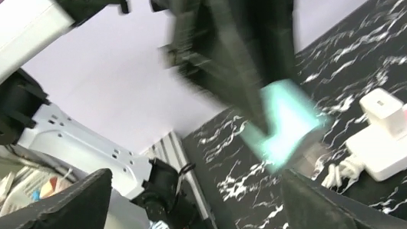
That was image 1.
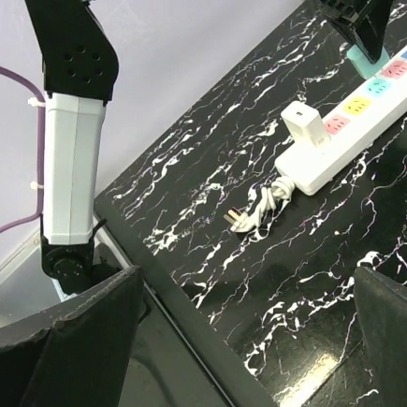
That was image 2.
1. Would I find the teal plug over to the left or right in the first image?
right
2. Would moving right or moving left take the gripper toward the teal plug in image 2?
right
